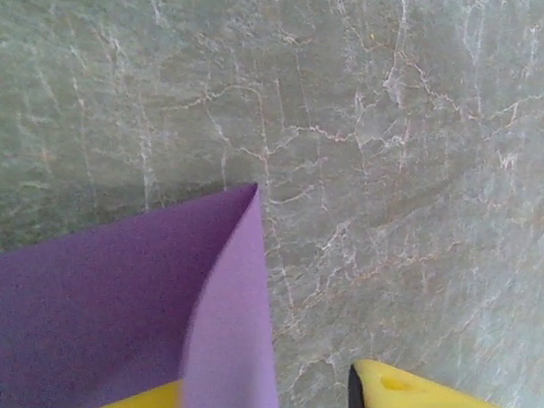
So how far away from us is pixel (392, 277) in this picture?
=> Estimated at 18.3 cm.
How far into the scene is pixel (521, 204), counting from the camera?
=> Approximately 29.5 cm.
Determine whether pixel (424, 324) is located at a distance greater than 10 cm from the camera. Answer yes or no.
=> yes
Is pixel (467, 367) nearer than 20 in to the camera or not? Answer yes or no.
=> yes
